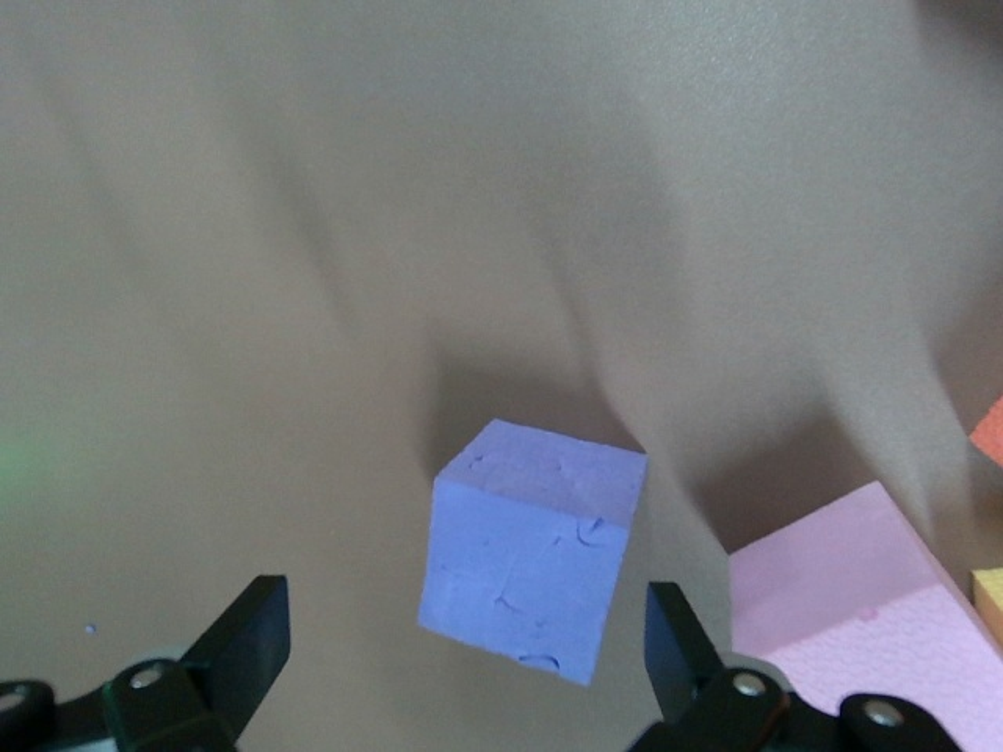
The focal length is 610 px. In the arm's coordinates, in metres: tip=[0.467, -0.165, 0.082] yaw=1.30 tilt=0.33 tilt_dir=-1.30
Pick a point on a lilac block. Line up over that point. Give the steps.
Lilac block: at (535, 505)
Spot straight below the gripper: (499, 556)
Gap right in the picture ≈ 0.011 m
Gap up in the picture ≈ 0.019 m
Picture right, in the arm's axes = (cos(yaw), sin(yaw)) = (cos(1.30), sin(1.30)) = (0.267, 0.964)
Picture up, in the arm's axes = (-sin(yaw), cos(yaw)) = (-0.964, 0.267)
Move = gap right · picture right + gap up · picture up = 0.011 · (0.267, 0.964) + 0.019 · (-0.964, 0.267) = (-0.015, 0.016) m
New position = tip + move = (0.467, -0.165) + (-0.015, 0.016) = (0.452, -0.149) m
Length of the move = √((-0.015)² + 0.016²) = 0.022 m
Lined up before the move (within 0.02 m)? 0.022 ≥ 0.02, so no
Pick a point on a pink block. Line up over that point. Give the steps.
Pink block: at (843, 602)
Spot straight below the gripper: (499, 556)
Gap right in the picture ≈ 0.099 m
Gap up in the picture ≈ -0.002 m
Picture right, in the arm's axes = (cos(yaw), sin(yaw)) = (cos(1.30), sin(1.30)) = (0.267, 0.964)
Picture up, in the arm's axes = (-sin(yaw), cos(yaw)) = (-0.964, 0.267)
Move = gap right · picture right + gap up · picture up = 0.099 · (0.267, 0.964) + (-0.002) · (-0.964, 0.267) = (0.028, 0.095) m
New position = tip + move = (0.467, -0.165) + (0.028, 0.095) = (0.495, -0.070) m
Length of the move = √(0.028² + 0.095²) = 0.099 m
Lined up before the move (within 0.02 m)? 0.099 ≥ 0.02, so no
